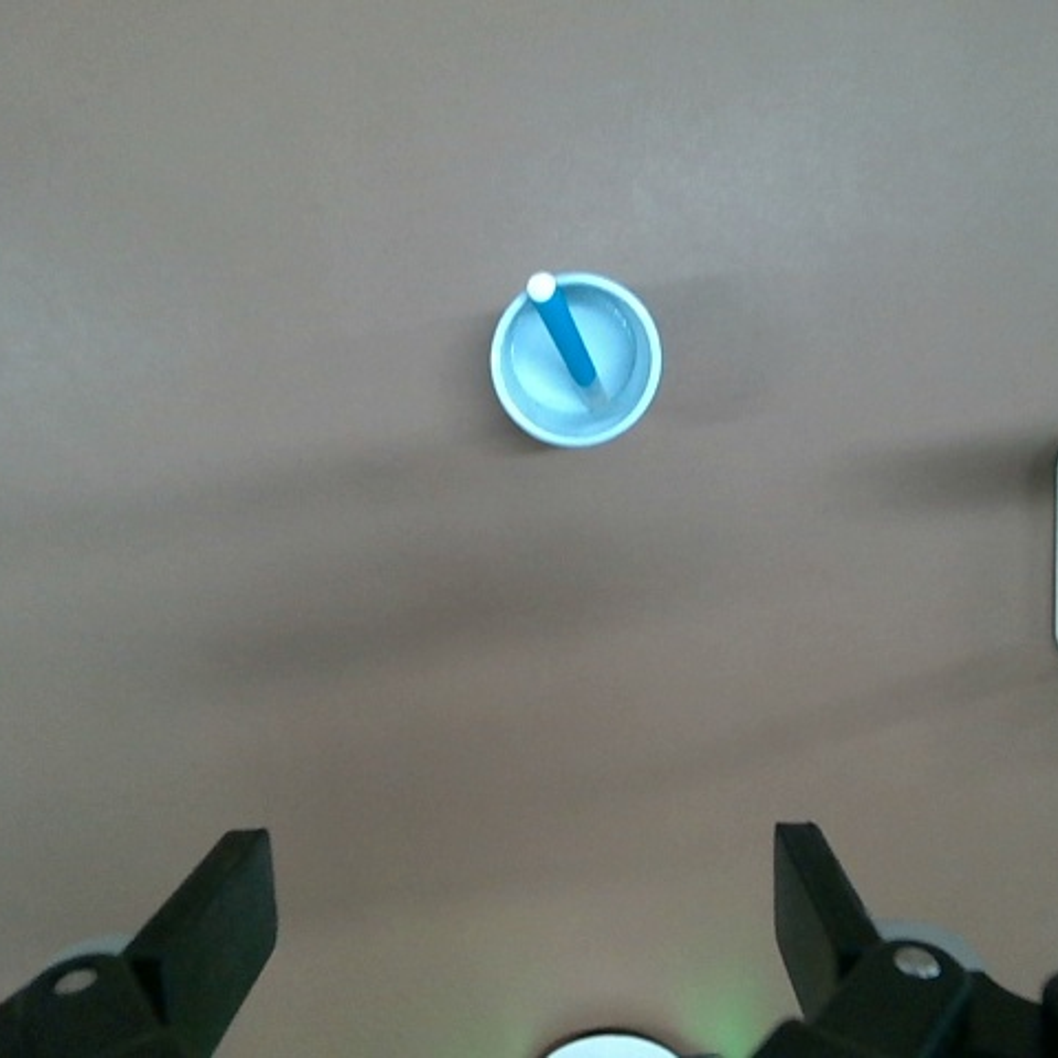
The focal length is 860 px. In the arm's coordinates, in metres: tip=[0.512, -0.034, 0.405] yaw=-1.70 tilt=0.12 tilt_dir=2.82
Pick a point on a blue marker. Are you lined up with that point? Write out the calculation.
Blue marker: pixel (547, 298)
Where the gripper would land: (571, 477)
Gap right in the image: about -0.006 m
Gap up in the image: about 0.111 m
Image right, in the arm's axes = (cos(yaw), sin(yaw)) = (cos(-1.70), sin(-1.70)) = (-0.129, -0.992)
Image up, in the arm's axes = (-sin(yaw), cos(yaw)) = (0.992, -0.129)
Move = gap right * image right + gap up * image up = -0.006 * (-0.129, -0.992) + 0.111 * (0.992, -0.129) = (0.111, -0.008) m
Goal = tip + move = (0.512, -0.034) + (0.111, -0.008) = (0.623, -0.042) m
Length of the move = sqrt(0.111^2 + (-0.008)^2) = 0.111 m
Lined up (within 0.02 m)? 0.111 >= 0.02, so no
